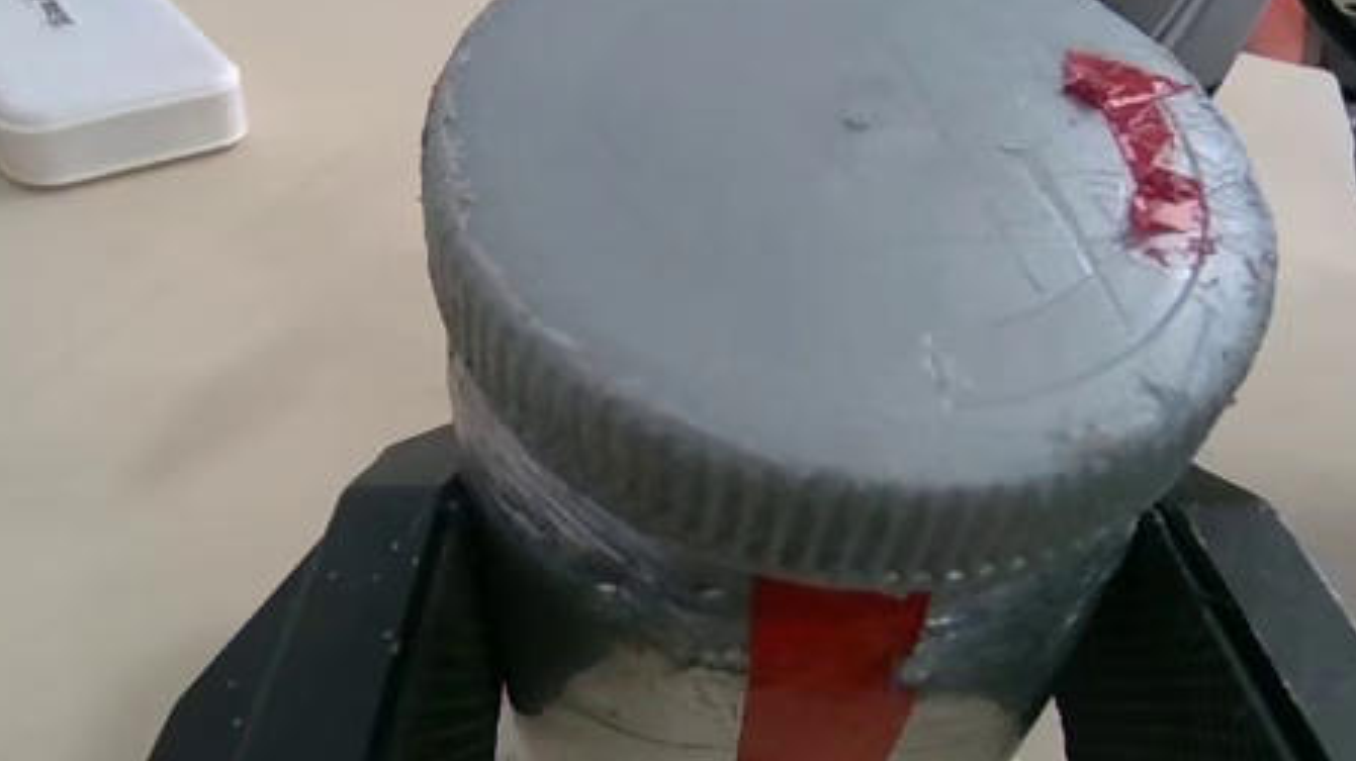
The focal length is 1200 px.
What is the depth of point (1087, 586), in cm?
7.2
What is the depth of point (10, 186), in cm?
38.4
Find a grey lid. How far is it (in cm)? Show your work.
Pixel: (793, 268)
Endpoints: (425, 188), (1269, 309)
Apparent size = √((1269 - 425)² + (309 - 188)²) = 853 px
Actual size ≈ 4.5 cm
Distance = focal length × actual size / apparent size = 1200 × 4.5 / 853 = 6.3 cm
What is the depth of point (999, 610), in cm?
6.7
